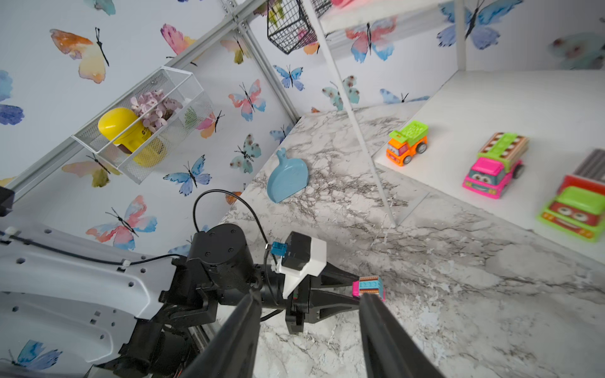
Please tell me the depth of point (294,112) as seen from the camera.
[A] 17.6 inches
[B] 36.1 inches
B
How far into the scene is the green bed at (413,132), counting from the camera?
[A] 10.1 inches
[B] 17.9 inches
A
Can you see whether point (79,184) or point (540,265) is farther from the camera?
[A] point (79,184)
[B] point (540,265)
A
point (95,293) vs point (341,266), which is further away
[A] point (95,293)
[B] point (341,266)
B
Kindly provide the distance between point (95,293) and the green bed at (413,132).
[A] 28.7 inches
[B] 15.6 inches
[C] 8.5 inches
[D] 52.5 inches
B
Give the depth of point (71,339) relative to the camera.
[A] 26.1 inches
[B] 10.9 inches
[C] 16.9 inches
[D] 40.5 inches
B
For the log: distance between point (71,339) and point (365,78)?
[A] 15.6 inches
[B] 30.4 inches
B
